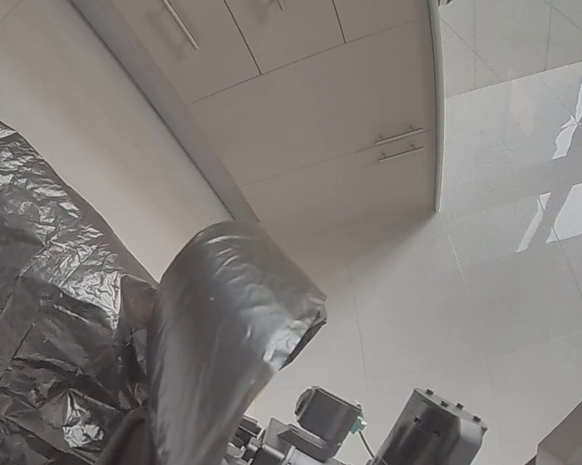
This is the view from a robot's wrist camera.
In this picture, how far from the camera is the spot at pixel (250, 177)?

46.1 inches

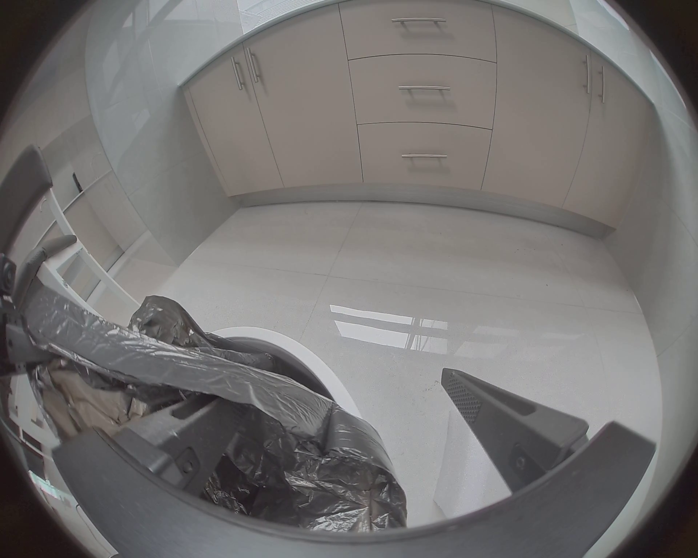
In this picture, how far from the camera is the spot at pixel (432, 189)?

25.9 inches

